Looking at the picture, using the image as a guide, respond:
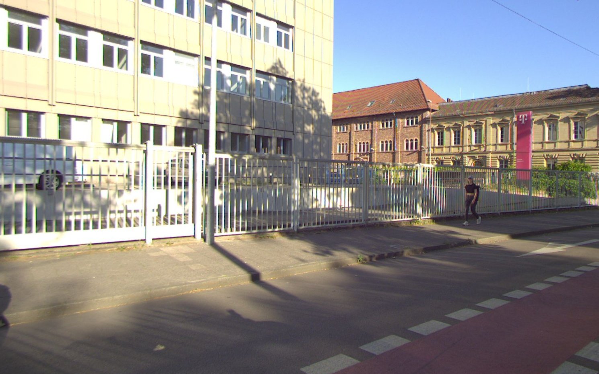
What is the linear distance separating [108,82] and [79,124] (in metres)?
3.09

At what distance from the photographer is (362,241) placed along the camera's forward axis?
30.7ft

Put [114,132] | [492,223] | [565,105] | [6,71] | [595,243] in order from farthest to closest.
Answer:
[565,105], [114,132], [6,71], [492,223], [595,243]

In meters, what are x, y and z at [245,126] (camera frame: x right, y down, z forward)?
(-4.36, -4.74, 32.72)

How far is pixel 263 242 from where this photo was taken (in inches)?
351

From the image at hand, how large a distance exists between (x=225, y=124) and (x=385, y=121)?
37.1 meters

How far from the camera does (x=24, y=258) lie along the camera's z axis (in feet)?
23.0

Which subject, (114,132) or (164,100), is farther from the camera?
(164,100)

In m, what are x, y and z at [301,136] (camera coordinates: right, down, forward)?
(0.20, -4.53, 37.02)

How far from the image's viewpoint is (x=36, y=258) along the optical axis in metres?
7.02

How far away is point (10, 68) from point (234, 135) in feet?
52.8

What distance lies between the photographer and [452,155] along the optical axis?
54.5 metres

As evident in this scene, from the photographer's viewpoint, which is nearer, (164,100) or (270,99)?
(164,100)

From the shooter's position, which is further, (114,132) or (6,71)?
(114,132)

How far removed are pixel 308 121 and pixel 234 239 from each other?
29387 millimetres

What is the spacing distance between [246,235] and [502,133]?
49.3 metres

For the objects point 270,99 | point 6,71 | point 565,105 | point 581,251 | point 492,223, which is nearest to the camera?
point 581,251

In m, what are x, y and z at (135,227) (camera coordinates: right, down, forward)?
(-3.32, 0.79, 8.36)

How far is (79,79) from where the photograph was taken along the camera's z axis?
968 inches

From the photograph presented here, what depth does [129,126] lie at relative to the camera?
2683 cm

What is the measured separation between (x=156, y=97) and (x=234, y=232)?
21316 millimetres

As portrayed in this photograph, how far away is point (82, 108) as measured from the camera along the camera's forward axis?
80.9 ft

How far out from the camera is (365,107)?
6595cm
